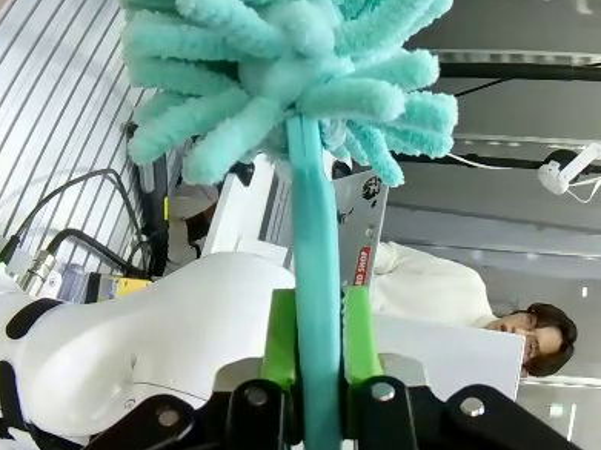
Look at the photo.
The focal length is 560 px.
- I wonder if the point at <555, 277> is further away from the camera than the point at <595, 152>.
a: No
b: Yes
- b: Yes
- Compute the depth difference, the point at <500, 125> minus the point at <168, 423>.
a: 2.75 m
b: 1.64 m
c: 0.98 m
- a: 2.75 m
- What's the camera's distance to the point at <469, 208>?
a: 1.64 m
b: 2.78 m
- b: 2.78 m
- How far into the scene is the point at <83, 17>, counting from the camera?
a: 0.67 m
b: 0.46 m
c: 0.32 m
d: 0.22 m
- a: 0.67 m
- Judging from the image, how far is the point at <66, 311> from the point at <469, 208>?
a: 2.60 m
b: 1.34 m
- a: 2.60 m
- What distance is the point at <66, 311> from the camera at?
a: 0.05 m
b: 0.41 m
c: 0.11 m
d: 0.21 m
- b: 0.41 m
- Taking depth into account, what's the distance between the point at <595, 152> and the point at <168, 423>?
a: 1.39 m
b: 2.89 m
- a: 1.39 m
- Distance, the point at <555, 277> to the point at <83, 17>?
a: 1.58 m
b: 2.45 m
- b: 2.45 m
